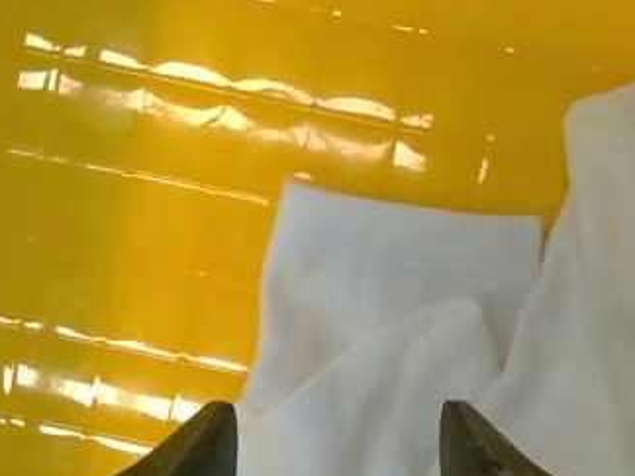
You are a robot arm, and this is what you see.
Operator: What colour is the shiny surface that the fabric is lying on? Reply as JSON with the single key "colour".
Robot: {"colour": "yellow"}
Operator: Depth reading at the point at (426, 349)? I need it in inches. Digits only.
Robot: 8.7
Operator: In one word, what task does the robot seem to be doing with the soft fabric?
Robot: Picking
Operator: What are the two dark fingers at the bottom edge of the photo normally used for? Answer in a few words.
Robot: Gripping objects
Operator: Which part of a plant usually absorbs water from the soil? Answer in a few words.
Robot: The roots
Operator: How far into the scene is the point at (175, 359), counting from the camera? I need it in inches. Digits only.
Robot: 9.4
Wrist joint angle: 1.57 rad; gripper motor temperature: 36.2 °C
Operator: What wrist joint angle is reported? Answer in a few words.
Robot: 1.57 rad
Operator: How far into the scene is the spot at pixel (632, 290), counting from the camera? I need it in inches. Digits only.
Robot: 7.9
